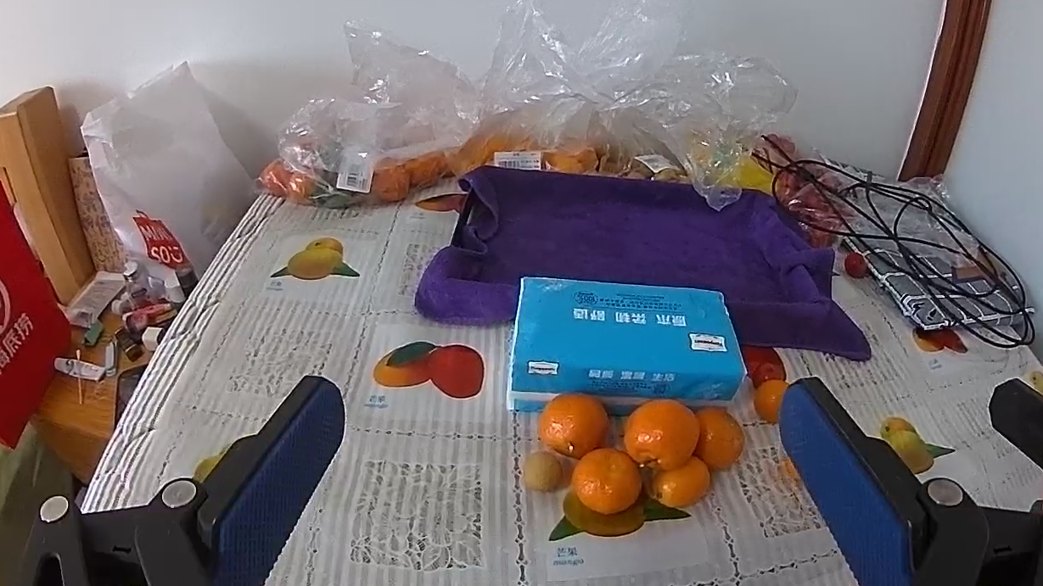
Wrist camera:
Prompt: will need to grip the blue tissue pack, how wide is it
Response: 9.1 centimeters

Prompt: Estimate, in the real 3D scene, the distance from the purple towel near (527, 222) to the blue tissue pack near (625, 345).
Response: 24.0 centimeters

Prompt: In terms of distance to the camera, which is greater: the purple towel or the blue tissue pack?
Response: the purple towel

